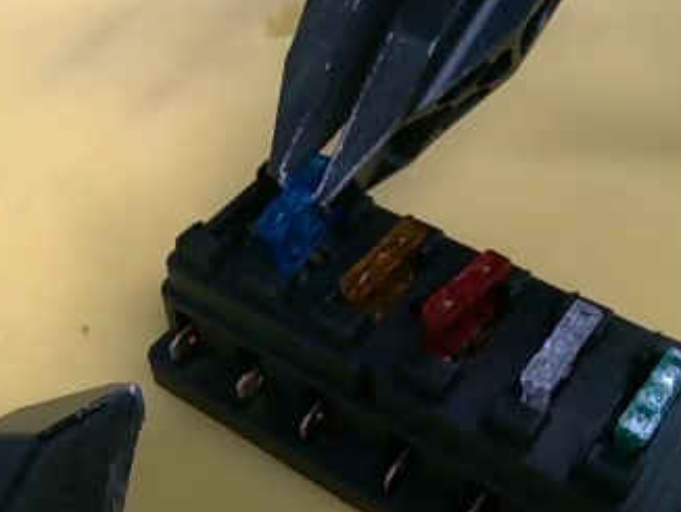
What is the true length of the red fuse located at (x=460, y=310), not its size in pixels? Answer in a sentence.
It's 2.0 centimeters long.
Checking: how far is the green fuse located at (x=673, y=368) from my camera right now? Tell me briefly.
About 12.4 centimeters.
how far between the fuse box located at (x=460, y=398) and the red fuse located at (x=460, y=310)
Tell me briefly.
Roughly 1.4 centimeters.
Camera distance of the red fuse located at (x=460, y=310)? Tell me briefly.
Maybe 13.4 centimeters.
